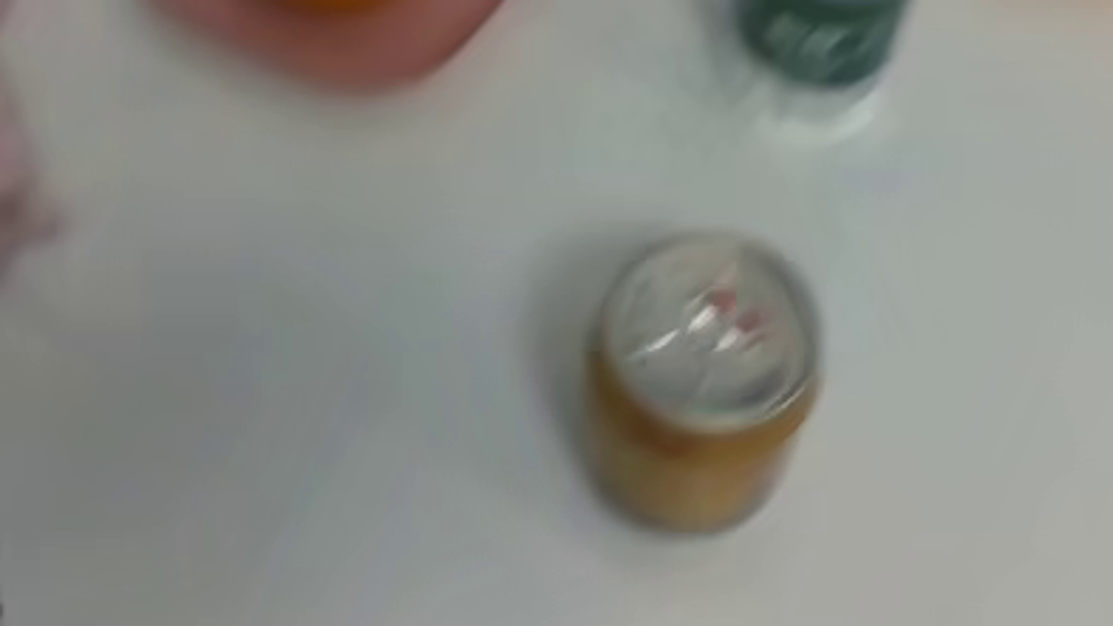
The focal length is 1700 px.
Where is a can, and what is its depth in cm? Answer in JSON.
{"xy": [703, 358], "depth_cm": 45.1}
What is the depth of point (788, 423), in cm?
45.3
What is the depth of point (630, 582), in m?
0.500
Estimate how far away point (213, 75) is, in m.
0.581
